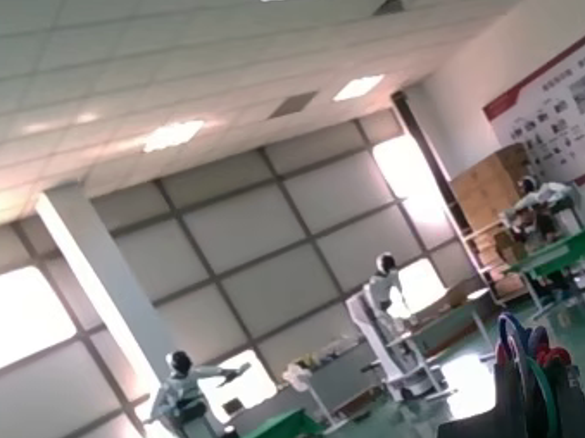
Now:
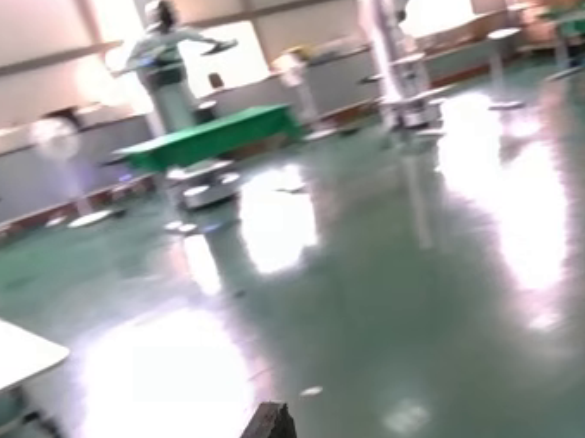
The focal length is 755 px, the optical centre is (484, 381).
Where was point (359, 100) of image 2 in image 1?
[365, 387]
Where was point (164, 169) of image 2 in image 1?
out of view
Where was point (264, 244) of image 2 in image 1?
out of view
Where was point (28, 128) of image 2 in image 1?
out of view
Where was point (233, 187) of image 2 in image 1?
out of view
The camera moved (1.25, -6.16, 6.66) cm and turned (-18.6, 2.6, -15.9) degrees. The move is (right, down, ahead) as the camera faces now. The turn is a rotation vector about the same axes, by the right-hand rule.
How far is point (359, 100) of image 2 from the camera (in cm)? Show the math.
Match in image 1: (365, 387)
Lens distortion: small
Corrected for the turn = (365, 387) rotated by (18.6, -2.6, 15.9) degrees = (360, 95)
Shift in y = 95 - 100 = -5 px, too small to triangulate
Depth by eye ≈ 823.2 cm
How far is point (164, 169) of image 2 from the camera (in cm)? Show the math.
Match in image 1: out of view, so can't triangulate
Depth by eye ≈ 573.0 cm
